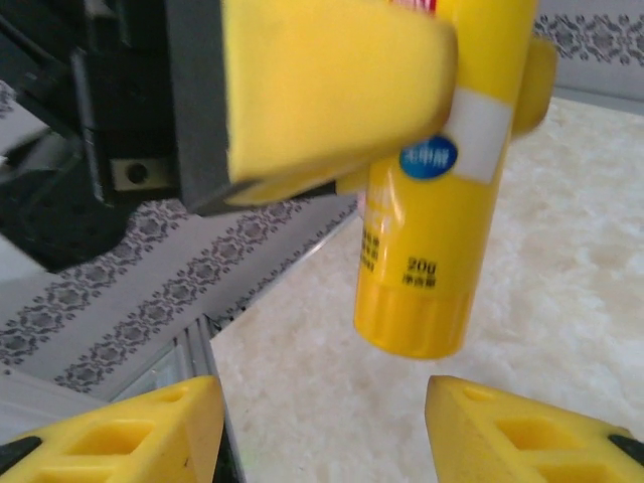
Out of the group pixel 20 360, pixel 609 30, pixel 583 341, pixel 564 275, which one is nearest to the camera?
pixel 583 341

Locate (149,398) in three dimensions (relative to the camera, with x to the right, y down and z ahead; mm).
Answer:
(-34, 30, 77)

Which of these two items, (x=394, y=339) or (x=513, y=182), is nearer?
(x=394, y=339)

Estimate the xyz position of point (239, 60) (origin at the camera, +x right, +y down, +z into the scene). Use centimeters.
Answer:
(-1.3, -2.8, 6.1)

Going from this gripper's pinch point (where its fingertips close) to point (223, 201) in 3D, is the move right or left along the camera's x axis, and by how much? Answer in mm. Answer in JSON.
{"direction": "left", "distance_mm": 21}

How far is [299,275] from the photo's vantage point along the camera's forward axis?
0.692 metres

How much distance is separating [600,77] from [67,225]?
0.706 meters

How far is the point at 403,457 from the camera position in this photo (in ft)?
1.366

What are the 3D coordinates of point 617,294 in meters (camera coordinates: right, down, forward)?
(0.304, 0.050, 0.403)

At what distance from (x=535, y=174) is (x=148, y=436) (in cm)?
60.2

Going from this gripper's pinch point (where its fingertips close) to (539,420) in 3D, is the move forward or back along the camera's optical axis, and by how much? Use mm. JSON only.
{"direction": "back", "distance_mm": 23}

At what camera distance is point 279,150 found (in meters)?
0.064

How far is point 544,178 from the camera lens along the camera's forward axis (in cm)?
54.0

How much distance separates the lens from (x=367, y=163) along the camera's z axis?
7.3cm

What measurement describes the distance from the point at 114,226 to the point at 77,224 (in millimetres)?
16

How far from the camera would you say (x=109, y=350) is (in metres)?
0.730

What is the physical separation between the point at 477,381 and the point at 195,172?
16.72 inches

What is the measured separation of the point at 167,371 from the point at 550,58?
0.772 metres

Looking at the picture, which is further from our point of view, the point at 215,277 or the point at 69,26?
the point at 215,277

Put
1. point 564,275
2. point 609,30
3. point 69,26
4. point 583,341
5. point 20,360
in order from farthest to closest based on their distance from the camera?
point 20,360
point 609,30
point 564,275
point 583,341
point 69,26

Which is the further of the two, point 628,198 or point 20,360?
point 20,360

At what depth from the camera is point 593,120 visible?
557 mm

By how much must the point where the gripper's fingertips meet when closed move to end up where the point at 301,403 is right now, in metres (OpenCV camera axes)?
(-0.029, 0.175, 0.434)

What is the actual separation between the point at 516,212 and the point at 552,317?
163mm

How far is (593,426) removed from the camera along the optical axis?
0.066 m

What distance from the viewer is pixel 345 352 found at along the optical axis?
54.0 cm

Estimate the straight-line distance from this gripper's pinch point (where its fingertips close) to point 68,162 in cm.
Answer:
17.0
